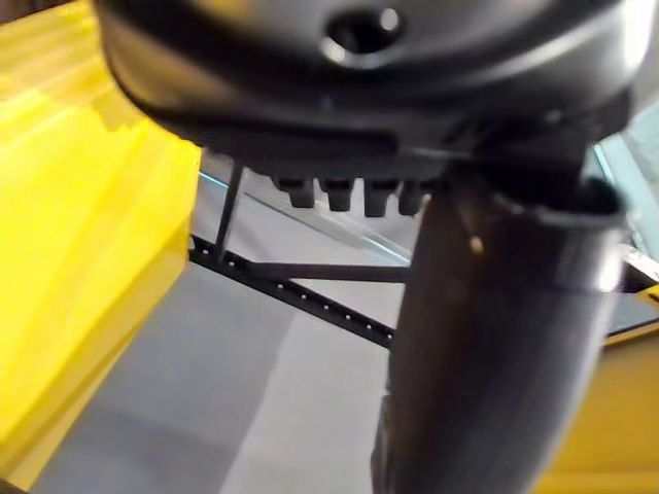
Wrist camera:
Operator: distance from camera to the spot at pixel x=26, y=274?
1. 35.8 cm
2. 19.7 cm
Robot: 2.
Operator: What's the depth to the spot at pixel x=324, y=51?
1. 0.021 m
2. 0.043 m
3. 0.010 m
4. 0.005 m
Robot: 2.
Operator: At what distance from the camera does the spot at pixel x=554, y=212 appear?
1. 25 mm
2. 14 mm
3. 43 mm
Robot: 3.
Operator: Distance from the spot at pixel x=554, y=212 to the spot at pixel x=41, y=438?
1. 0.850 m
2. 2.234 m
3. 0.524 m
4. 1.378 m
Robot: 3.
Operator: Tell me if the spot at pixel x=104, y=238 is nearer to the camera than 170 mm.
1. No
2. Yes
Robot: 1.
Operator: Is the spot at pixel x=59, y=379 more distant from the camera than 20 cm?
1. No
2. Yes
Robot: 2.
